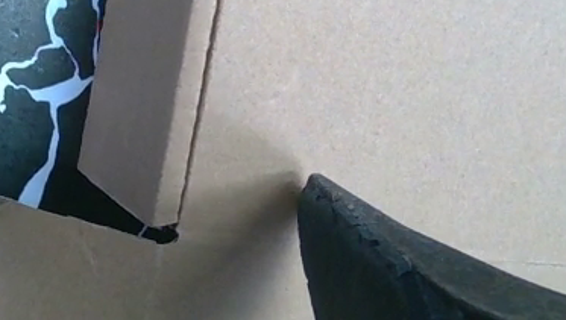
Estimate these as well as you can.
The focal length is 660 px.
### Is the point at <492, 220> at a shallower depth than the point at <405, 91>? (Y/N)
N.

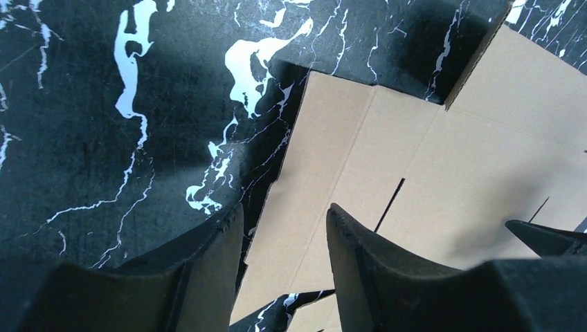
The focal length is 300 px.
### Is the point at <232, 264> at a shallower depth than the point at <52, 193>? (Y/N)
Y.

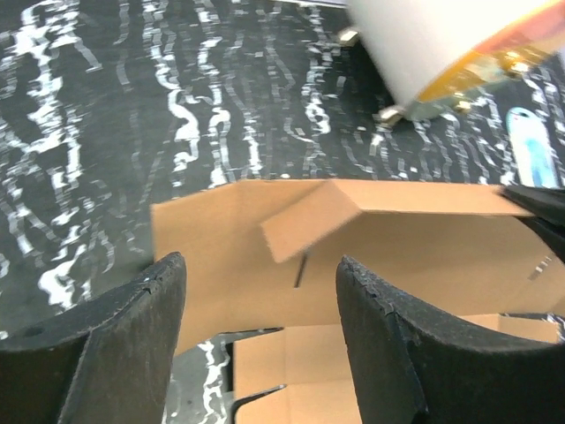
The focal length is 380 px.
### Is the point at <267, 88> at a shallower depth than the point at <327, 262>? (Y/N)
N.

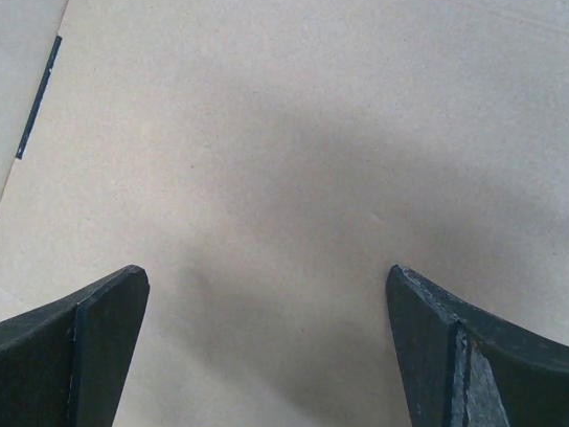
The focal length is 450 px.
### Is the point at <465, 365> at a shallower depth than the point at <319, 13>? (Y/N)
Y.

